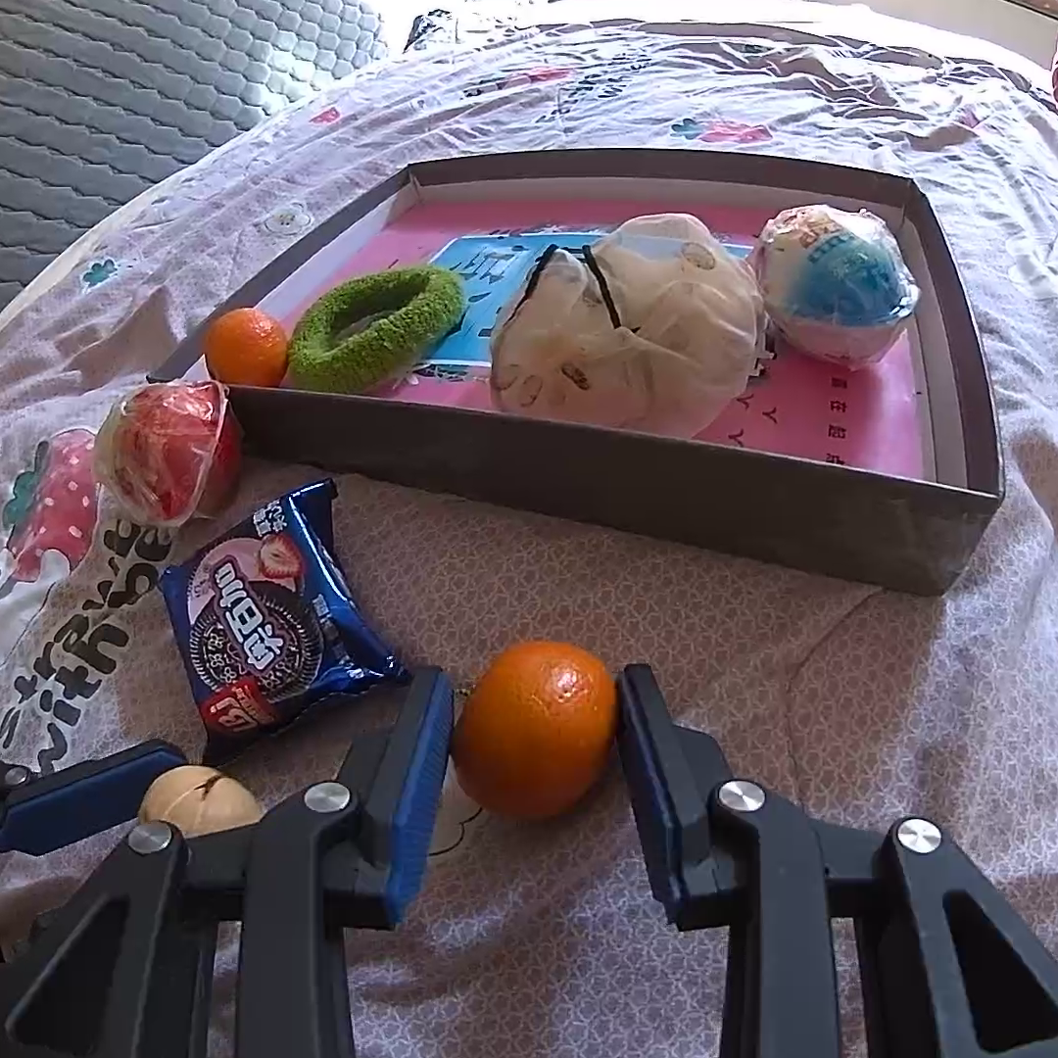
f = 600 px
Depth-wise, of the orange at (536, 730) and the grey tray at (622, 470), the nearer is the orange.
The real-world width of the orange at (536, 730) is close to 3.0 centimeters.
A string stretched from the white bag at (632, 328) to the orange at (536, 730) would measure 10.4 centimeters.
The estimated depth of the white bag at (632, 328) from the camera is 15.2 centimeters.
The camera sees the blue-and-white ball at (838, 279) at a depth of 14.8 centimeters.
